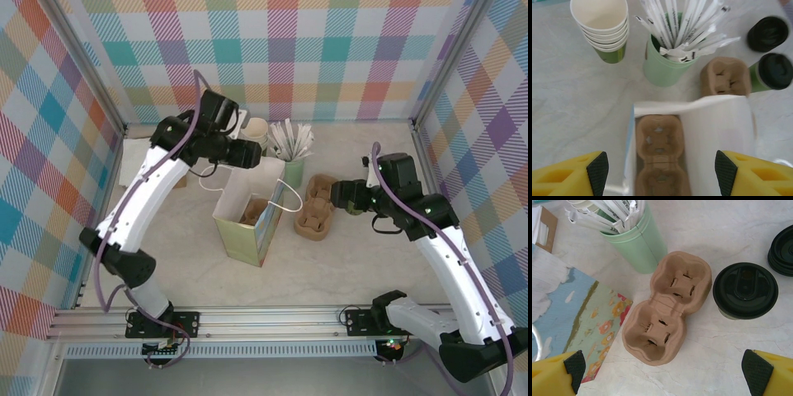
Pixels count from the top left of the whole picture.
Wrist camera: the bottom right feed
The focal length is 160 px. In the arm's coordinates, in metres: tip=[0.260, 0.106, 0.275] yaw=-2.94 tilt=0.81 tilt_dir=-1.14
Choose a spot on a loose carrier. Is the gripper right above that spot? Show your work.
Loose carrier: at (668, 308)
Spot straight below the gripper: (693, 354)
Error right in the picture ≈ -0.032 m
Error up in the picture ≈ 0.079 m
Picture right, in the arm's axes = (cos(yaw), sin(yaw)) = (cos(-2.94), sin(-2.94)) = (-0.980, -0.200)
Picture up, in the arm's axes = (-sin(yaw), cos(yaw)) = (0.200, -0.980)
Move = error right * picture right + error up * picture up = -0.032 * (-0.980, -0.200) + 0.079 * (0.200, -0.980) = (0.047, -0.071) m
Target = tip + move = (0.260, 0.106) + (0.047, -0.071) = (0.307, 0.035) m
Distance to move = sqrt(0.047^2 + (-0.071)^2) = 0.085 m
Lined up (within 0.02 m)? 0.085 >= 0.02, so no
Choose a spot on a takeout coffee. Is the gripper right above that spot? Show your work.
Takeout coffee: at (745, 290)
Spot straight below the gripper: (693, 354)
Error right in the picture ≈ 0.089 m
Error up in the picture ≈ 0.087 m
Picture right, in the arm's axes = (cos(yaw), sin(yaw)) = (cos(-2.94), sin(-2.94)) = (-0.980, -0.200)
Picture up, in the arm's axes = (-sin(yaw), cos(yaw)) = (0.200, -0.980)
Move = error right * picture right + error up * picture up = 0.089 * (-0.980, -0.200) + 0.087 * (0.200, -0.980) = (-0.070, -0.103) m
Target = tip + move = (0.260, 0.106) + (-0.070, -0.103) = (0.190, 0.003) m
Distance to move = sqrt((-0.070)^2 + (-0.103)^2) = 0.125 m
Lined up (within 0.02 m)? 0.125 >= 0.02, so no
